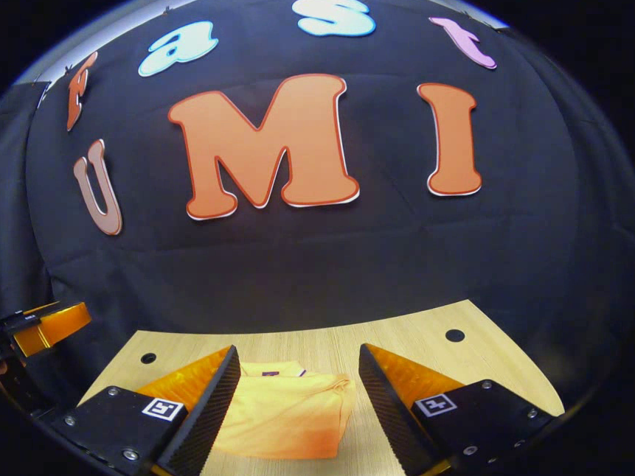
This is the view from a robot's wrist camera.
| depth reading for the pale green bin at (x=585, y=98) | Can't see any pale green bin. |
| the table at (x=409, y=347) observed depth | 47.2 centimetres. |
